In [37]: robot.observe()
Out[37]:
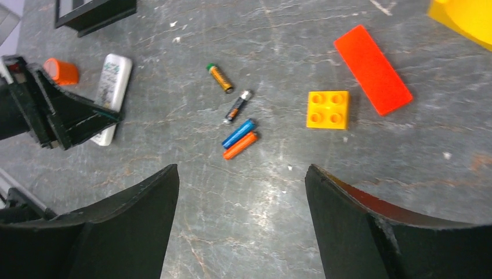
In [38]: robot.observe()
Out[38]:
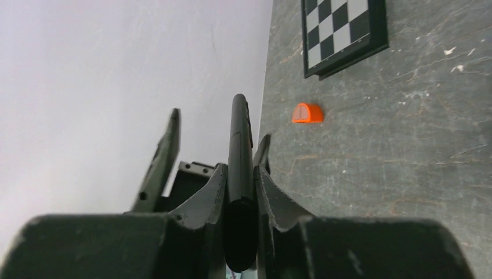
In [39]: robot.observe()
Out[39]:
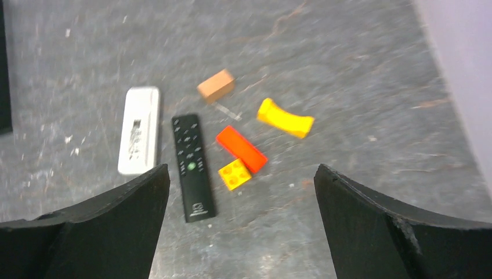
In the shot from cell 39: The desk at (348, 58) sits 42.4 centimetres from the camera.
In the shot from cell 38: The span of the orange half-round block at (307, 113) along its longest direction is 6.2 centimetres.
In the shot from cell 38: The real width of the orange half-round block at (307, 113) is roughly 3.9 centimetres.
